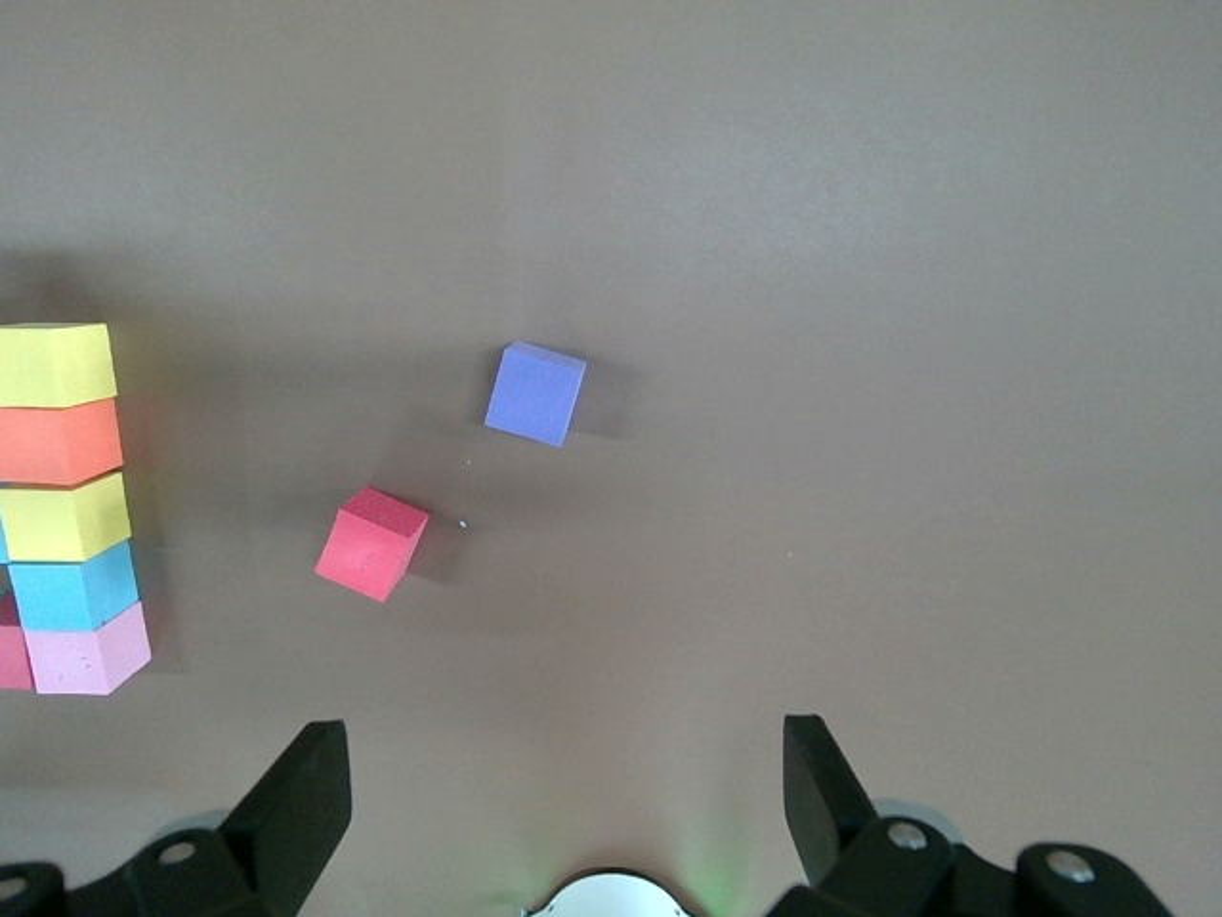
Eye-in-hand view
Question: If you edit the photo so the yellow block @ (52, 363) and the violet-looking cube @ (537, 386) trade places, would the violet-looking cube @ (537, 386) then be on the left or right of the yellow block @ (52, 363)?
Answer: left

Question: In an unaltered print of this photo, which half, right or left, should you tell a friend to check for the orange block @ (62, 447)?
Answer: left

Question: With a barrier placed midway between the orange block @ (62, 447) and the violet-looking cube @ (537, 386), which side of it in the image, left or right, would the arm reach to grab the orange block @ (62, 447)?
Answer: left

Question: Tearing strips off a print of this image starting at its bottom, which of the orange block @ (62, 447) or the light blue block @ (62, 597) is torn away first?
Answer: the light blue block

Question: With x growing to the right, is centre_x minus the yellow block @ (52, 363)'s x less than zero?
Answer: no

